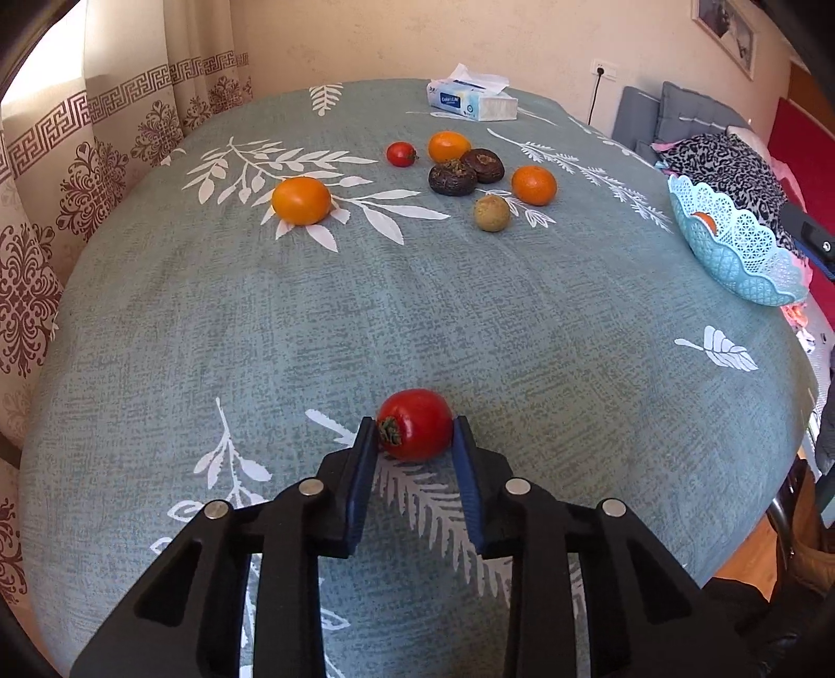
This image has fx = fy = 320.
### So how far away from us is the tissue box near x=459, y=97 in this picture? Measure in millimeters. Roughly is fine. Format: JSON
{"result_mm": 380}

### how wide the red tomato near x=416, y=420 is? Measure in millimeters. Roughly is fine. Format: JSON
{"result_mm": 27}

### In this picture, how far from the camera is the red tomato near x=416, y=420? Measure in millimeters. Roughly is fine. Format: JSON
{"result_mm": 110}

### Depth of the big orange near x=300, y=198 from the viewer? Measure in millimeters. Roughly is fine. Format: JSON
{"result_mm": 197}

